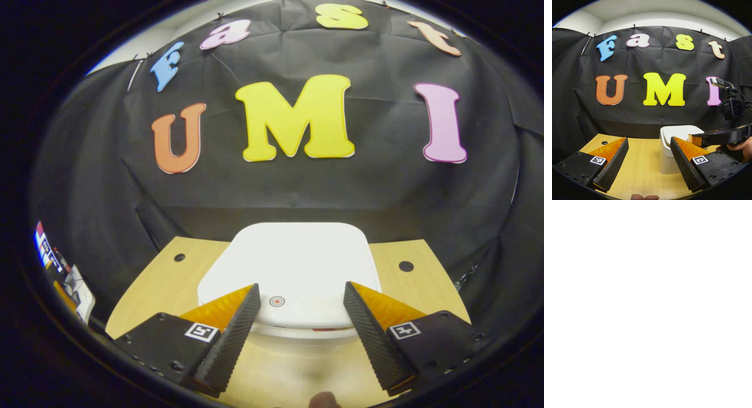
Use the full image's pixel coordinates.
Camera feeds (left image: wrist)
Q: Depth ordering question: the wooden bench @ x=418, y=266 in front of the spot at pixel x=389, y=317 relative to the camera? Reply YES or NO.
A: NO
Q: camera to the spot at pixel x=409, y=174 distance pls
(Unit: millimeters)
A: 412
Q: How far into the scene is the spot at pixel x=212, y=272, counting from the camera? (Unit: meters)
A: 0.204
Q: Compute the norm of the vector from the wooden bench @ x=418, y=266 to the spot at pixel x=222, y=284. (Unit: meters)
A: 0.589
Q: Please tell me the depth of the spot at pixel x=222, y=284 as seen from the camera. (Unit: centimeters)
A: 18.1
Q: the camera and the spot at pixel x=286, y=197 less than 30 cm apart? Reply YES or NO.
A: NO
